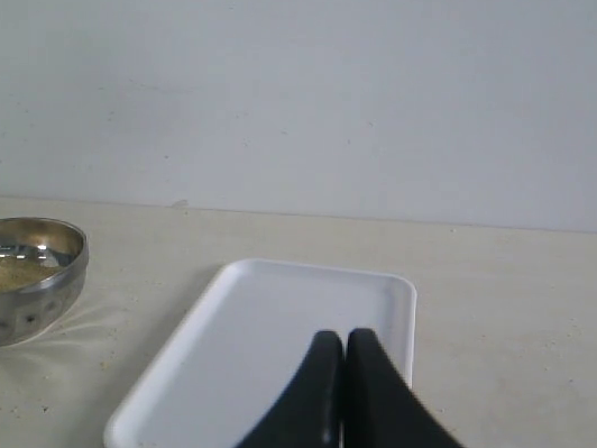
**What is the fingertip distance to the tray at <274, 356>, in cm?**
34.7 cm

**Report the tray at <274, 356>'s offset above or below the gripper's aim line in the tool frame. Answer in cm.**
19.0 cm down

